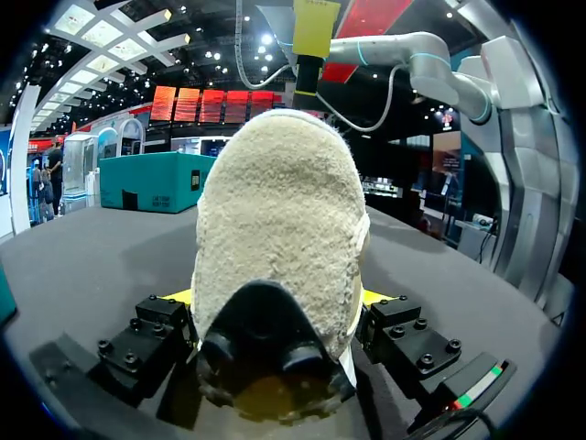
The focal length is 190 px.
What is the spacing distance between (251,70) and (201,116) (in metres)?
1.819

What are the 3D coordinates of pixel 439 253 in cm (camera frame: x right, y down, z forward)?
(28.5, 6.3, 27.4)

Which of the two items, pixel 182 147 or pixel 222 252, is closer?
pixel 222 252

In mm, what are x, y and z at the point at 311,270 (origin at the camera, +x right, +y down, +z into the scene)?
(8, 16, 57)

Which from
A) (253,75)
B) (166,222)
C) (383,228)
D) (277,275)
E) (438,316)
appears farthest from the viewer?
(253,75)

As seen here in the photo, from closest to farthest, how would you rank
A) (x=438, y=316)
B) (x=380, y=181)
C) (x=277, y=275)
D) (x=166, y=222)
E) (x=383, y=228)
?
(x=277, y=275) → (x=438, y=316) → (x=166, y=222) → (x=383, y=228) → (x=380, y=181)

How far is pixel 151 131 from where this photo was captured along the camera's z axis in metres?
4.040

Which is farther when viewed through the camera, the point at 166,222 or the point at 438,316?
the point at 166,222

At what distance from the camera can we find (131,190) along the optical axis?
0.365m

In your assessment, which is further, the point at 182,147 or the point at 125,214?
the point at 182,147

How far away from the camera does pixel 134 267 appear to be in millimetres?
161

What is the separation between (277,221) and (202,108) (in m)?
5.571

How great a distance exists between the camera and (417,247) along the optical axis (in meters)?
0.302

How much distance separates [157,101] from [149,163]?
19.223 feet

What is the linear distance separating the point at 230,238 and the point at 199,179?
50.5 centimetres

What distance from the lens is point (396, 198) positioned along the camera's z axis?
8.017 feet

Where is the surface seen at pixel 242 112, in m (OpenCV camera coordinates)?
(-1.173, -2.805, 4.444)

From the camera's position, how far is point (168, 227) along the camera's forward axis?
300 millimetres

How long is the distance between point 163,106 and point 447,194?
21.981 ft

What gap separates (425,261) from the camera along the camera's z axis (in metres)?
0.241

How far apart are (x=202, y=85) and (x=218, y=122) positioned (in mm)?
1302

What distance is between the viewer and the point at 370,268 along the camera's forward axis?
223mm

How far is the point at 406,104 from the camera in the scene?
2.227 metres
